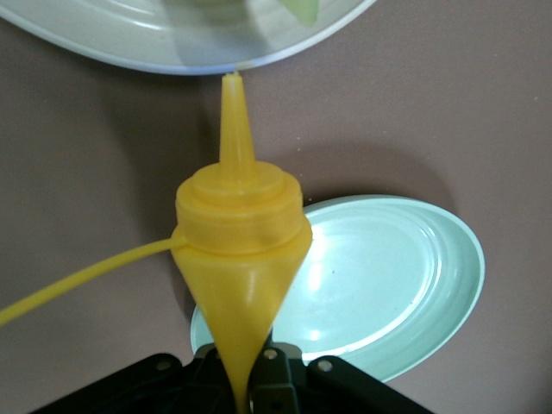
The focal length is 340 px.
[request] How much distance lies between the spot at [383, 109] and the spot at [77, 313], point to point (millimetres)?
[reply] Roughly 222mm
[request] Tell me the distance from the viewpoint to the spot at [77, 313]. [millimetres]
[reply] Roughly 212mm
[request] Which of the two, the spot at [532, 389] or the spot at [122, 251], is further from the camera?
[reply] The spot at [532, 389]
[request] How far is the spot at [532, 389] away from the spot at [207, 337] (millimetres)?
[reply] Roughly 452mm
[request] I'm trying to figure out how much farther back the spot at [207, 337] is than the spot at [383, 109]. Any idea (millimetres)?
[reply] Roughly 48mm
[request] What is the depth value of the spot at [259, 257] (millimetres)?
[reply] Roughly 100mm
[request] Depth of the spot at [312, 164] from the viewer (millimetres)?
[reply] Roughly 183mm
